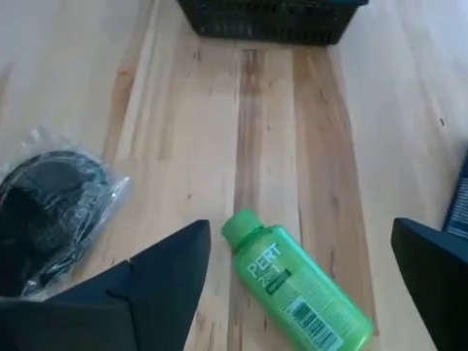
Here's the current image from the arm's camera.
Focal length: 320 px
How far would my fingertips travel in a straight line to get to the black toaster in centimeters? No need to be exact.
No black toaster visible
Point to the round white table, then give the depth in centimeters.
Round white table not found
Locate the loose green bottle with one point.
294,286
